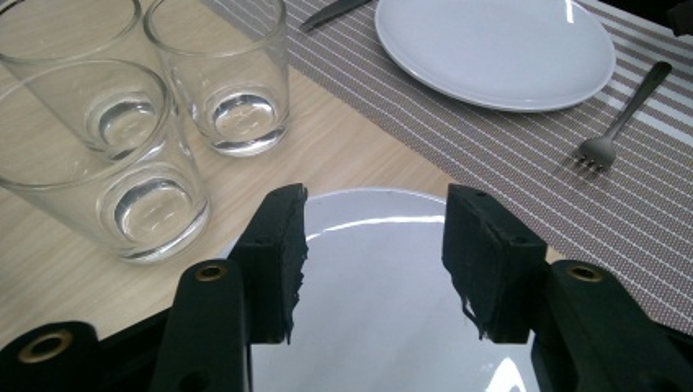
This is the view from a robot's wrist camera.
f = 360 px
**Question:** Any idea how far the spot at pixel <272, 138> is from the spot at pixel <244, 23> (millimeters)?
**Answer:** 74 mm

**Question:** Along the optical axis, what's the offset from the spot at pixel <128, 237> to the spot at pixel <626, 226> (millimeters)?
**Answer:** 54 mm

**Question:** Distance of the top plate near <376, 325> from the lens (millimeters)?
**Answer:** 180 mm

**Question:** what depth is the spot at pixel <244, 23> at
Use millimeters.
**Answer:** 227 mm

